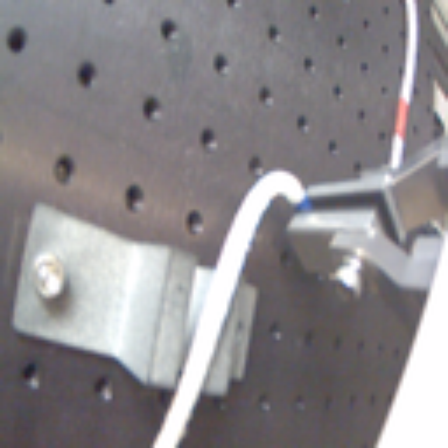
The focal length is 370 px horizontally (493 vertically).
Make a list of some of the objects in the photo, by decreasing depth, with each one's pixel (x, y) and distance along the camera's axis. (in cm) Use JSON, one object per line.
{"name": "thin white wire", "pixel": [407, 89], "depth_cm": 23.2}
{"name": "white cable", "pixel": [397, 152], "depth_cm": 21.8}
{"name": "white cable", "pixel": [229, 271], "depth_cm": 10.6}
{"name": "silver metal bracket", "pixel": [82, 285], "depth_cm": 10.5}
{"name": "silver screw", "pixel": [50, 278], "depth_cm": 9.7}

